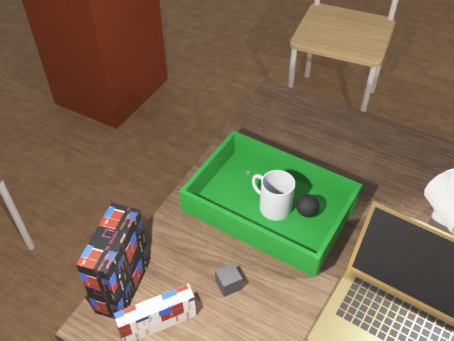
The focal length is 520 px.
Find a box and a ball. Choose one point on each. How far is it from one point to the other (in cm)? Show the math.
Box: pixel (156, 314), depth ≈ 105.9 cm
Ball: pixel (307, 205), depth ≈ 127.9 cm
Gap across the image ≈ 40.2 cm
Depth gap = 127.9 - 105.9 = 22.0 cm
Distance = √(gap across the image² + depth gap²) = √(40.2² + 22.0²) = 45.8 cm
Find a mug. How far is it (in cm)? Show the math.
Position in the image: (275, 202)
Edge pixels: (271, 171), (281, 218)
Size in pixels = √((281 - 271)² + (218 - 171)²) = 48 px
Actual size ≈ 12.2 cm
Depth = focal length · actual size / size in pixels = 520 · 12.2 / 48 = 132.2 cm
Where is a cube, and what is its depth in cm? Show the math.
Position in the image: (228, 279)
Edge pixels: (223, 267), (234, 292)
Size in pixels = √((234 - 223)² + (292 - 267)²) = 27 px
Actual size ≈ 6.1 cm
Depth = focal length · actual size / size in pixels = 520 · 6.1 / 27 = 117.5 cm
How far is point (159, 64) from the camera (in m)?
2.855
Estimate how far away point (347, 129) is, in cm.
154.6
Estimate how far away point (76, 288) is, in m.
2.075
